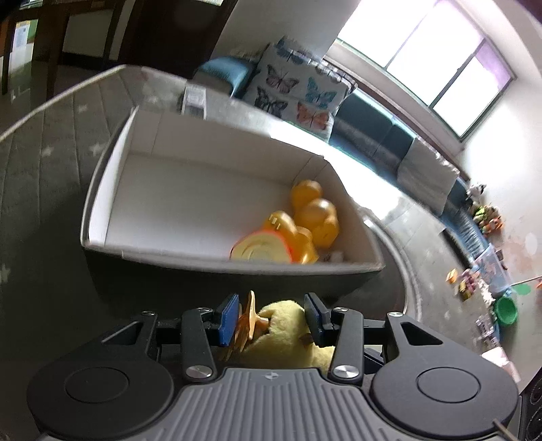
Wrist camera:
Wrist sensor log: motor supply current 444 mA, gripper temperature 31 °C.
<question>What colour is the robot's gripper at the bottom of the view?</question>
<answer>Black</answer>
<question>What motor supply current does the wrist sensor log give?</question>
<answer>The log gives a motor supply current of 444 mA.</answer>
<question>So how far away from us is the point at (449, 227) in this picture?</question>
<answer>Somewhere near 184.3 centimeters.</answer>
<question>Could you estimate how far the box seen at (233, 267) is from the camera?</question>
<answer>17.0 centimeters.</answer>
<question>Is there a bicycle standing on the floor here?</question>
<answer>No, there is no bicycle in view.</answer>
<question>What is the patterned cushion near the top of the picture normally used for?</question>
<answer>It is normally used for leaning or resting on comfortably.</answer>
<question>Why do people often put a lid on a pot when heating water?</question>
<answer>A lid keeps the heat in, so the water boils faster.</answer>
